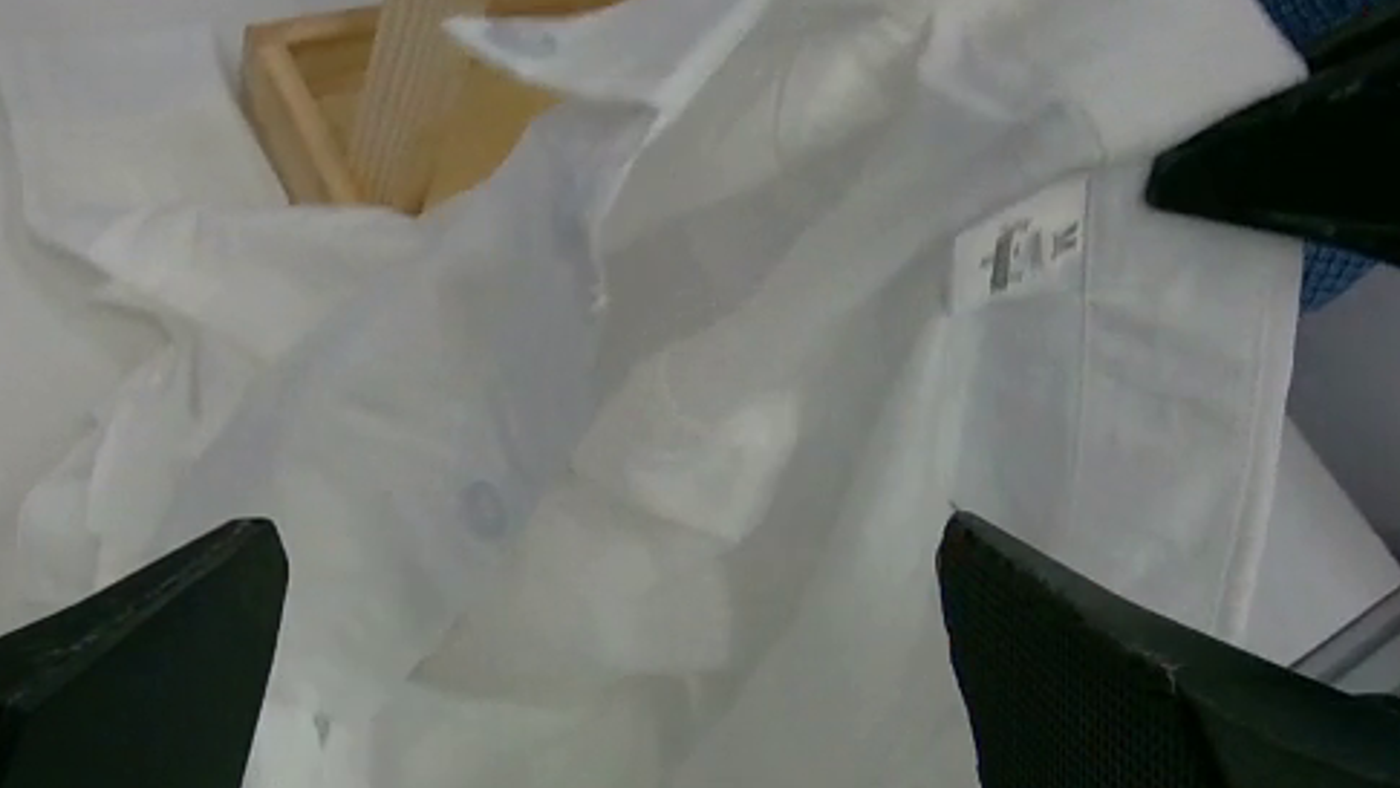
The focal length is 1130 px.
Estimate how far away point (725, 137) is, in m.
0.20
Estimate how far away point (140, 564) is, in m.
0.48
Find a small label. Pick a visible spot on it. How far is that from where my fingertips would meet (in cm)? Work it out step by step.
Where the fingertips would meet: at (599, 545), depth ≈ 14.9 cm
Small label: at (1023, 252), depth ≈ 19.2 cm
Forward = object depth - fingertip depth = 19.2 - 14.9 = 4.3 cm
Right of the fingertips ≈ 7.3 cm
Down from the fingertips ≈ -4.4 cm
Distance = √(forward² + right² + down²) = √(4.3² + 7.3² + (-4.4)²) = 9.5 cm
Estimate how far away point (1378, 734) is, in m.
0.08
